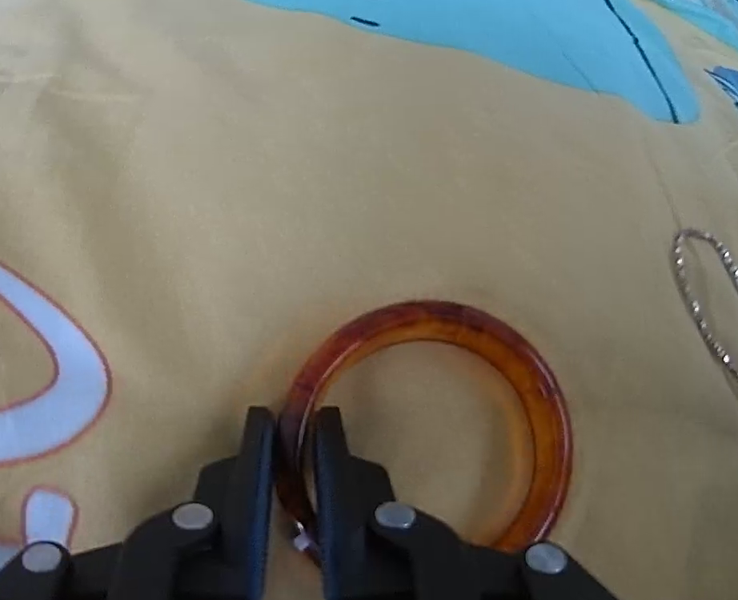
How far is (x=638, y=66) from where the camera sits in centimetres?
23.6

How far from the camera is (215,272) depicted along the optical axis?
12.6cm

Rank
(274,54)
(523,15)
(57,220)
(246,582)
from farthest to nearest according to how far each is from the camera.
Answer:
(523,15)
(274,54)
(57,220)
(246,582)

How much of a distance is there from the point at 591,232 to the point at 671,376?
0.055 m

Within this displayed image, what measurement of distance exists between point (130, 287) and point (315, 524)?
7.6 centimetres

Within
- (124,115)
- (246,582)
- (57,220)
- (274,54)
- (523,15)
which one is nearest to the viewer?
(246,582)

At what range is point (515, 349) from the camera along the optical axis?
0.126m

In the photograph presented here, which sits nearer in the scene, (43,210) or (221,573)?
(221,573)

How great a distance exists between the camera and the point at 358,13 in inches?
7.80

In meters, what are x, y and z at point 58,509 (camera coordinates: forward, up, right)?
(0.088, -0.049, -0.069)

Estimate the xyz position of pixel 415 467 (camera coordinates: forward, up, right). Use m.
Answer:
(0.114, -0.040, 0.012)

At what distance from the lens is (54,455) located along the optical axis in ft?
0.307

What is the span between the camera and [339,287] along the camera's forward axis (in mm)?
130

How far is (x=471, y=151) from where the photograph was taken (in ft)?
0.533

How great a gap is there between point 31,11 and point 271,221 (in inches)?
7.32

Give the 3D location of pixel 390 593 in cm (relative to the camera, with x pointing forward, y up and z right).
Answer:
(6.7, -4.5, 0.5)

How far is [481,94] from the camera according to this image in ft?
0.592

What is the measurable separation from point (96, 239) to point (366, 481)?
0.318 feet

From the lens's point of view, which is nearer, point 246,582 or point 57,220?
point 246,582

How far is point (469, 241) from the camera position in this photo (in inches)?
5.68

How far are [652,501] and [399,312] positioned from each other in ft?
0.310

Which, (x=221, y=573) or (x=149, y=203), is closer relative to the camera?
(x=221, y=573)

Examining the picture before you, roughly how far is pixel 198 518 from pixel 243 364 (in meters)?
0.048
